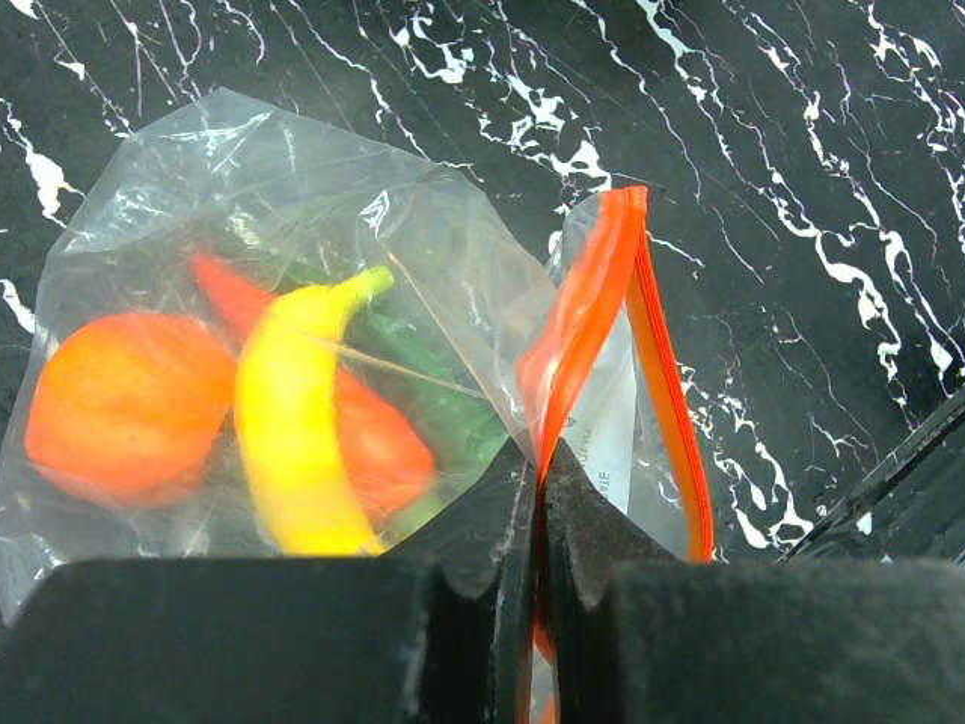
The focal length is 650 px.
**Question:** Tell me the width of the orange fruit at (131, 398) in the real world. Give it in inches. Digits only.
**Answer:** 3

